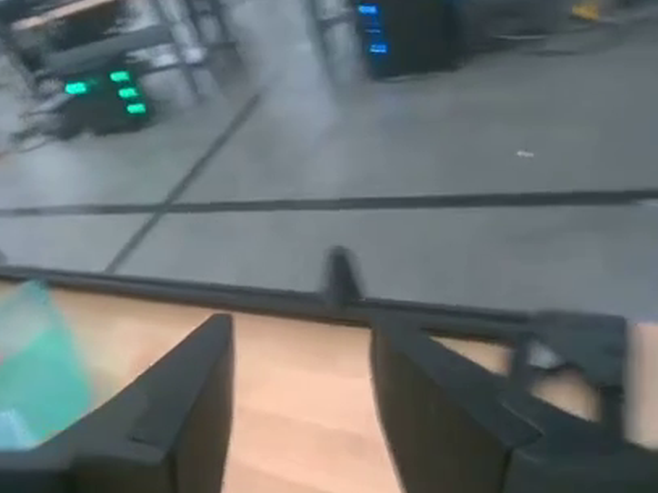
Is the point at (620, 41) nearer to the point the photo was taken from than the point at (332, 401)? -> nope
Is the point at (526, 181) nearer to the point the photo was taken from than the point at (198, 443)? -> nope
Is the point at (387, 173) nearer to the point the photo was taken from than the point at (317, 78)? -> yep
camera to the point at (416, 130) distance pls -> around 2.62m
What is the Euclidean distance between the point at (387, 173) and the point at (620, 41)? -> around 1.32m
